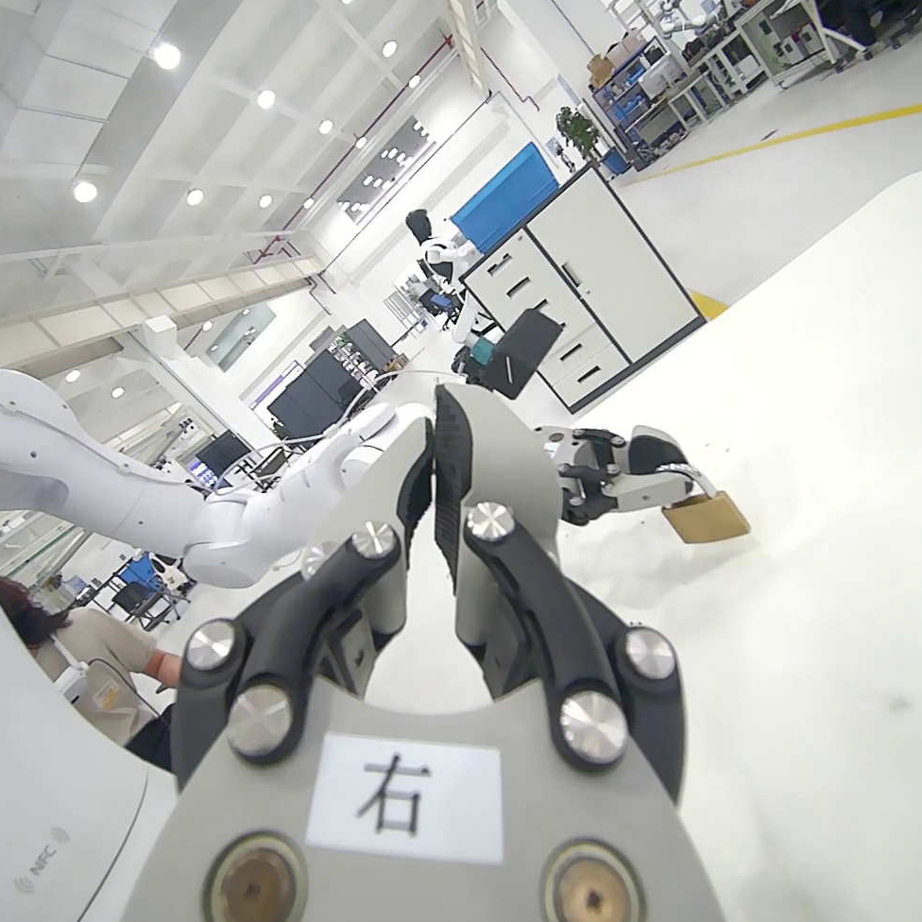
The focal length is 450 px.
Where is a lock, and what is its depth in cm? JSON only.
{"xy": [708, 515], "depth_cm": 30.2}
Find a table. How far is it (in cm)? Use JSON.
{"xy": [839, 365], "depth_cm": 33.7}
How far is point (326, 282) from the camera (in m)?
5.493
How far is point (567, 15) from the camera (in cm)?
437.3
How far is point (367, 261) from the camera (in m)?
5.411
